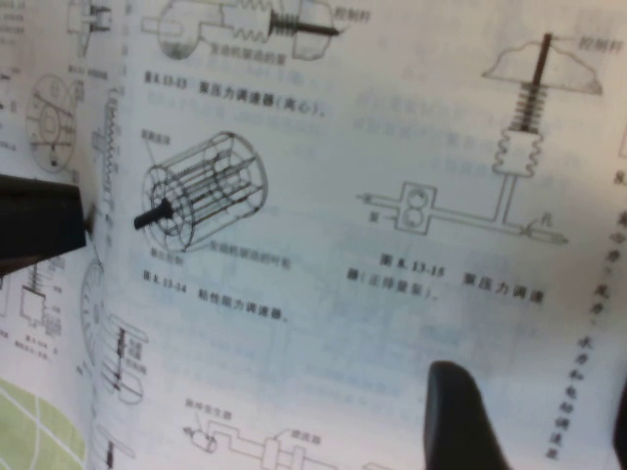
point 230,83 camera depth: 13.1 cm.
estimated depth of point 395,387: 12.8 cm.
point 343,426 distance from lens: 13.4 cm.
